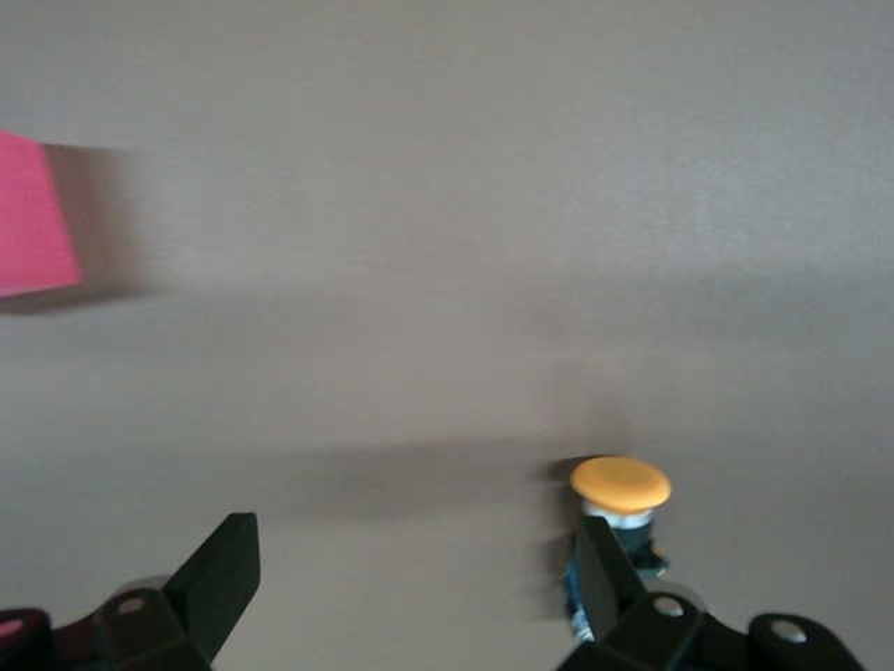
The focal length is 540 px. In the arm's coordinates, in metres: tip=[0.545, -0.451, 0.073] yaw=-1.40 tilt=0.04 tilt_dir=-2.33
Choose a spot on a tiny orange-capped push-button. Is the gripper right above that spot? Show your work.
Tiny orange-capped push-button: pixel (622, 485)
Going straight down, the gripper lands at: (424, 459)
Error right in the image ≈ 0.082 m
Error up in the image ≈ -0.006 m
Image right, in the arm's axes = (cos(yaw), sin(yaw)) = (cos(-1.40), sin(-1.40)) = (0.170, -0.985)
Image up, in the arm's axes = (-sin(yaw), cos(yaw)) = (0.985, 0.170)
Move = error right · image right + error up · image up = 0.082 · (0.170, -0.985) + (-0.006) · (0.985, 0.170) = (0.008, -0.082) m
Target = tip + move = (0.545, -0.451) + (0.008, -0.082) = (0.553, -0.533) m
Distance to move = √(0.008² + (-0.082)²) = 0.082 m
Lined up (within 0.02 m)? 0.082 ≥ 0.02, so no
